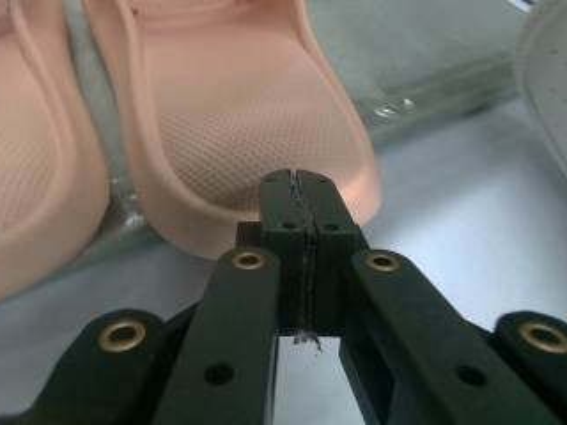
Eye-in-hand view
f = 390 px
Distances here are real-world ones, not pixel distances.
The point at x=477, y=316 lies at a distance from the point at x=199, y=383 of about 126 mm.
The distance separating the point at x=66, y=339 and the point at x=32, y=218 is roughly 43 mm.
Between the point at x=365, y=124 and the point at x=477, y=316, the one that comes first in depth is the point at x=477, y=316.
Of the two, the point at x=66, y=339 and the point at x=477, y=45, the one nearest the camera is the point at x=66, y=339.
